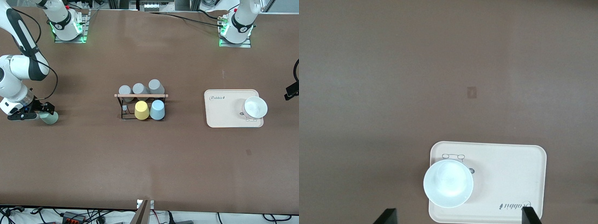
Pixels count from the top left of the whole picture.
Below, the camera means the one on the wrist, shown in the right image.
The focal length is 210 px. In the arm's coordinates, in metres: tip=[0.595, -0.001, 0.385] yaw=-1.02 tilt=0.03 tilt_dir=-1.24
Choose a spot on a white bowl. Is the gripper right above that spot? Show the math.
White bowl: pixel (448, 182)
Where the gripper would land: (466, 142)
Gap right in the picture: about -0.050 m
Gap up in the picture: about -0.102 m
Picture right, in the arm's axes = (cos(yaw), sin(yaw)) = (cos(-1.02), sin(-1.02)) = (0.523, -0.852)
Picture up, in the arm's axes = (-sin(yaw), cos(yaw)) = (0.852, 0.523)
Move = gap right * picture right + gap up * picture up = -0.050 * (0.523, -0.852) + (-0.102) * (0.852, 0.523) = (-0.113, -0.011) m
Goal = tip + move = (0.595, -0.001) + (-0.113, -0.011) = (0.482, -0.012) m
Length of the move = sqrt((-0.113)^2 + (-0.011)^2) = 0.114 m
Lined up (within 0.02 m)? 0.114 >= 0.02, so no
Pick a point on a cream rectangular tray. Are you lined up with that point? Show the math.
Cream rectangular tray: pixel (515, 178)
Where the gripper would land: (466, 142)
Gap right in the picture: about 0.130 m
Gap up in the picture: about -0.103 m
Picture right, in the arm's axes = (cos(yaw), sin(yaw)) = (cos(-1.02), sin(-1.02)) = (0.523, -0.852)
Picture up, in the arm's axes = (-sin(yaw), cos(yaw)) = (0.852, 0.523)
Move = gap right * picture right + gap up * picture up = 0.130 * (0.523, -0.852) + (-0.103) * (0.852, 0.523) = (-0.020, -0.165) m
Goal = tip + move = (0.595, -0.001) + (-0.020, -0.165) = (0.575, -0.166) m
Length of the move = sqrt((-0.020)^2 + (-0.165)^2) = 0.166 m
Lined up (within 0.02 m)? 0.166 >= 0.02, so no
